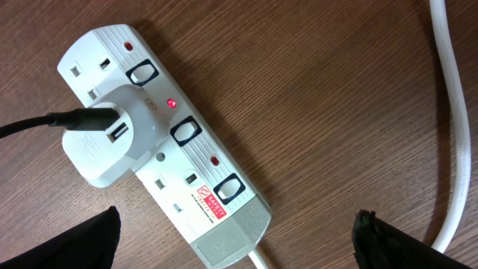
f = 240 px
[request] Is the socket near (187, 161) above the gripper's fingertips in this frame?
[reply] Yes.
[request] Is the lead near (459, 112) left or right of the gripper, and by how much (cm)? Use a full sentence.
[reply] The sideways correction needed to align the end effector with the lead near (459, 112) is 15.9 centimeters to the right.
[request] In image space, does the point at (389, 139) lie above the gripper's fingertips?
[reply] Yes.
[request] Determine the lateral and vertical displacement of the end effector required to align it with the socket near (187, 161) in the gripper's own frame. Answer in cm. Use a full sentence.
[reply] The alignment correction needed for the socket near (187, 161) in the gripper frame is 3.7 centimeters to the left and 2.3 centimeters down.
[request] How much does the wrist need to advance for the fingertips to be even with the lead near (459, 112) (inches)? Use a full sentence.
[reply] Ignoring sideways offset, the lead near (459, 112) is ahead of the fingertips along the gripper's pointing direction by 3.6 inches.
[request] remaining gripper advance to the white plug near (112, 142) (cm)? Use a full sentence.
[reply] The forward distance from the fingertips along the tool axis to the white plug near (112, 142) is 6.3 centimeters.
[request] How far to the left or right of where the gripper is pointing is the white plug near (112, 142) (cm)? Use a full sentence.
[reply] To line the gripper up with the white plug near (112, 142), it needs to move 7.8 centimeters to the left.
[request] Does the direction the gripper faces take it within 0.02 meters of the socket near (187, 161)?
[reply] no
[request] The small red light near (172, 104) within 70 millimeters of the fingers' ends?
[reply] no
